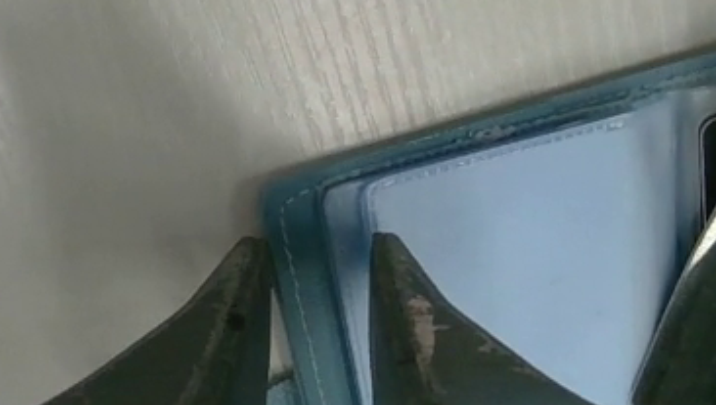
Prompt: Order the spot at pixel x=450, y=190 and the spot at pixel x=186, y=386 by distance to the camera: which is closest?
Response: the spot at pixel x=186, y=386

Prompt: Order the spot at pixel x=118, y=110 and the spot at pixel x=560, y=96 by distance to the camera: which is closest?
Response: the spot at pixel x=118, y=110

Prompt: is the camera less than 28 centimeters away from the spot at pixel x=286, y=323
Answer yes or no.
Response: yes

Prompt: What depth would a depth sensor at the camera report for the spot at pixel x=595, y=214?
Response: 16.5 centimeters

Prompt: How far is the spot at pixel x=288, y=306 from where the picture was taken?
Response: 15.4 centimeters

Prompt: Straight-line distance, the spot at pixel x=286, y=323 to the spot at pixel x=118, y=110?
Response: 5.0 centimeters

